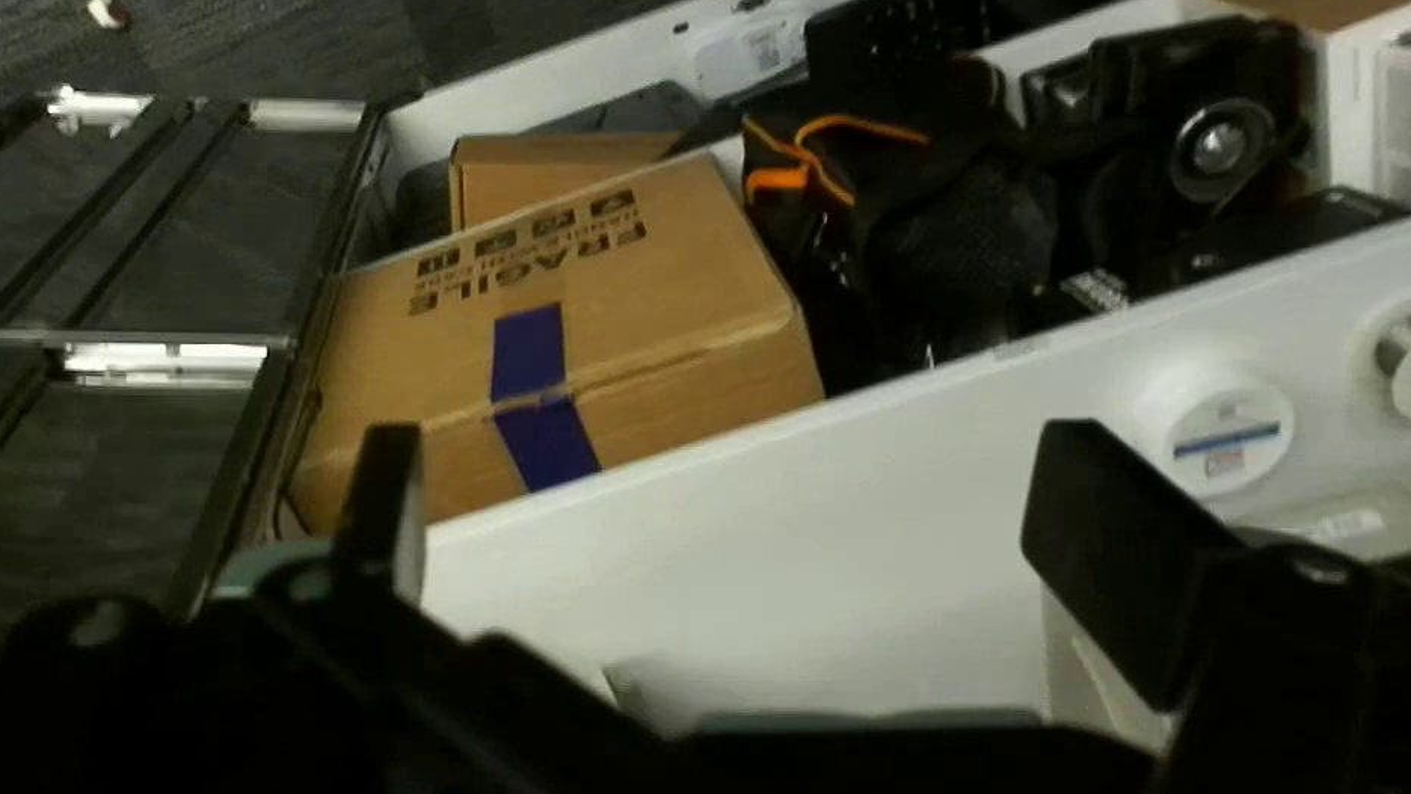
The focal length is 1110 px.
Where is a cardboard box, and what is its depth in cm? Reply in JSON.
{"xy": [679, 286], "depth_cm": 73.0}
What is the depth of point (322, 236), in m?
0.951
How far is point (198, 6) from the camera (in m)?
1.443
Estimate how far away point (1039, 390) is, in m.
0.550
